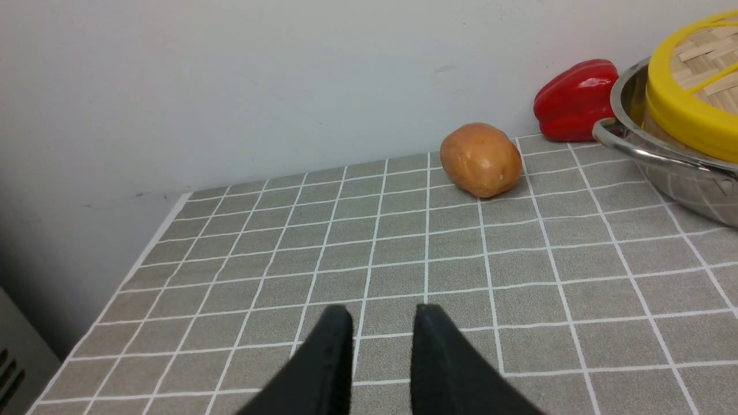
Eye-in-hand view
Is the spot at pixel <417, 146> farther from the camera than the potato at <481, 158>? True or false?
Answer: true
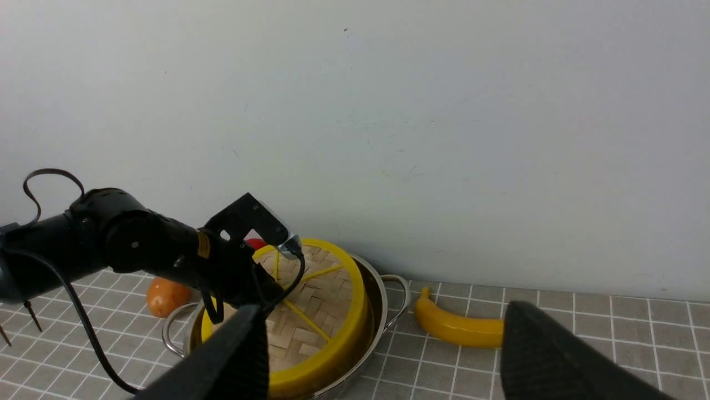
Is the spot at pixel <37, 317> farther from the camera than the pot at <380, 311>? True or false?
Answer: true
